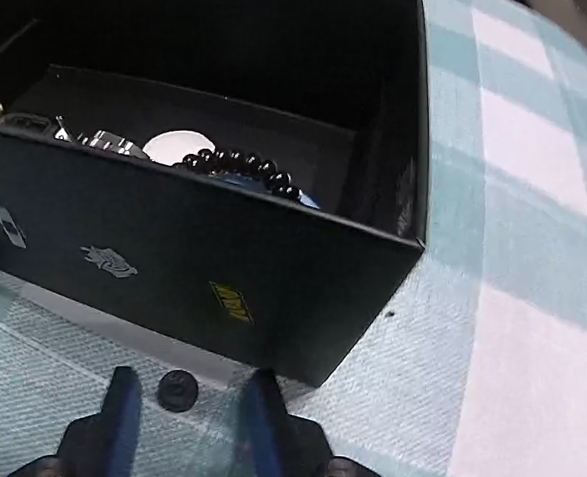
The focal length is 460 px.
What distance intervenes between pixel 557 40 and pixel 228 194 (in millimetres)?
436

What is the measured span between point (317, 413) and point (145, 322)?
5.7 cm

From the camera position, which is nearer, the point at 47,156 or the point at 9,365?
the point at 47,156

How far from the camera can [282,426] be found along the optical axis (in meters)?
0.094

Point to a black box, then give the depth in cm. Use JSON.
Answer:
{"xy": [154, 262], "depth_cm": 9.8}

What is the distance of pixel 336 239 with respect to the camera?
7.7 cm

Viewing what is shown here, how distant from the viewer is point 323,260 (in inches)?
3.25

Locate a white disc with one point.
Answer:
[176,144]

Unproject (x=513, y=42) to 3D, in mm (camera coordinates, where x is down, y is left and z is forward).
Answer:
(-158, -188, 318)

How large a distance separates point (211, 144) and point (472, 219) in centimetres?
11.3

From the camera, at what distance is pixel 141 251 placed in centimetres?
9.6

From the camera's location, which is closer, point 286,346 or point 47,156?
point 47,156

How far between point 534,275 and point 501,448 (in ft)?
0.251

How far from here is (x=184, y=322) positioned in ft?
0.388

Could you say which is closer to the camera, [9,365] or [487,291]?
[9,365]

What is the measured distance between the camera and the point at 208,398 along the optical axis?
4.82 inches

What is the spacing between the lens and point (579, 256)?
18.9 cm

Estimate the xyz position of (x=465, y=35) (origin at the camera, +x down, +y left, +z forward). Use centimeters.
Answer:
(-14.9, -13.4, 30.0)

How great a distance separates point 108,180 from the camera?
0.261ft
